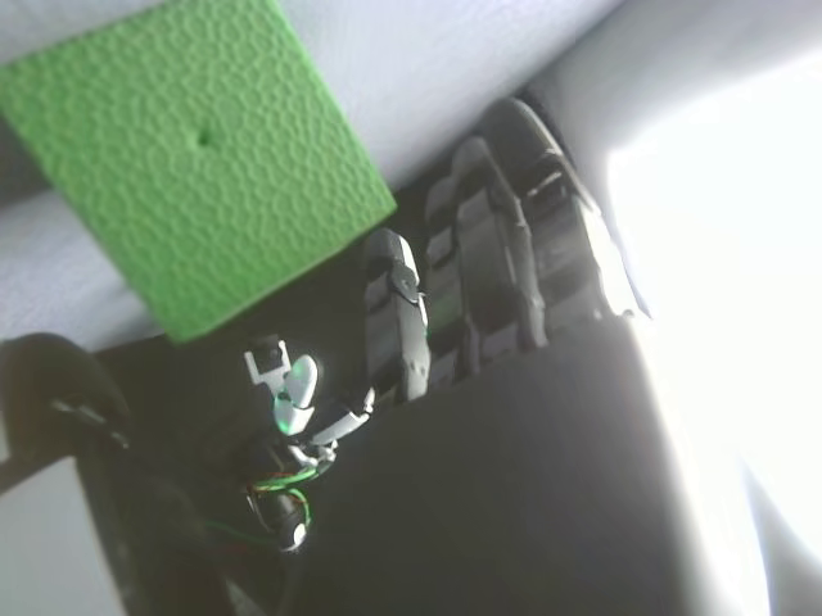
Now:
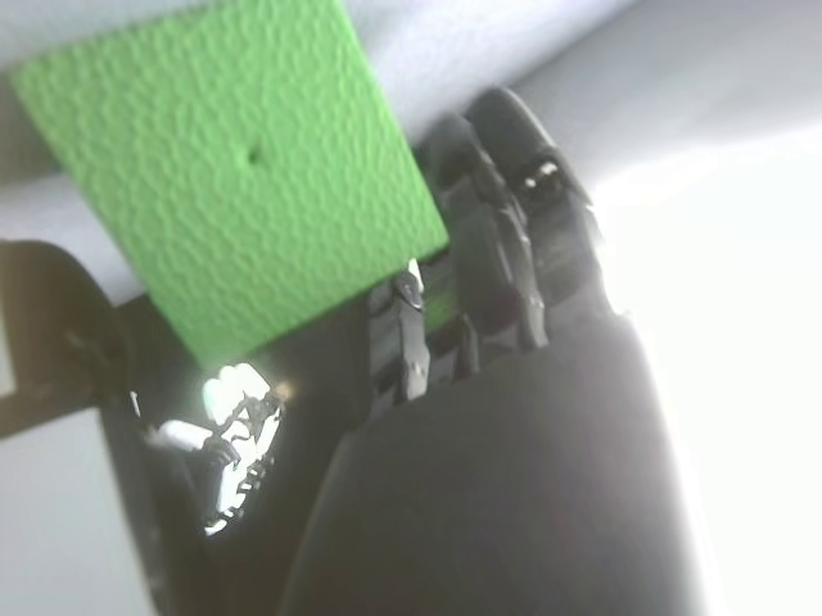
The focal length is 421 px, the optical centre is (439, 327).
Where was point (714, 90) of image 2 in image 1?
[733, 31]
